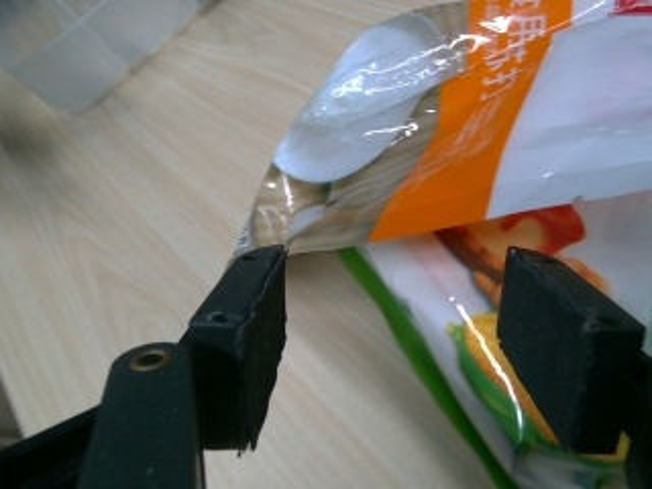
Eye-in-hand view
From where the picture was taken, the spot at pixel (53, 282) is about 260 millimetres away.
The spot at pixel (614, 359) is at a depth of 65 millimetres.
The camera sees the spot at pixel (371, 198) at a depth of 144 millimetres.
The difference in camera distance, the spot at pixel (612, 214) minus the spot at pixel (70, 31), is -195 millimetres.
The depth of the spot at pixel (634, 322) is 65 millimetres.
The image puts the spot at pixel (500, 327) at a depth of 110 millimetres.
